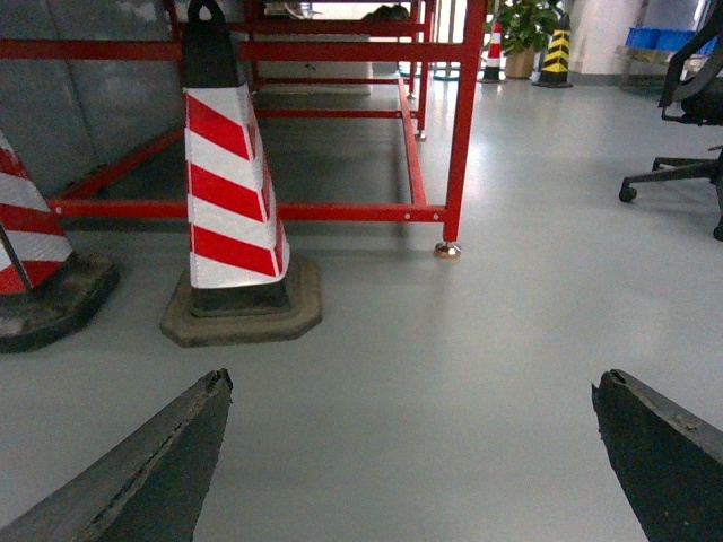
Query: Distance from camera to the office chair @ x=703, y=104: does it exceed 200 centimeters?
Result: No.
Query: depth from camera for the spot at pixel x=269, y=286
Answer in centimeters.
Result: Around 103.6 centimeters.
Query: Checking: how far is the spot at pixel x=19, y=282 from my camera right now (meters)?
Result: Around 0.978 meters.
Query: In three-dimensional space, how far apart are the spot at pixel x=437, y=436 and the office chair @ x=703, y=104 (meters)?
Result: Around 1.439 meters.
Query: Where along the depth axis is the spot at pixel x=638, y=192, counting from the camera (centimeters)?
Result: Around 184.8 centimeters.
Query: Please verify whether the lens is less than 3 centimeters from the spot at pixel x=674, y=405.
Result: No.
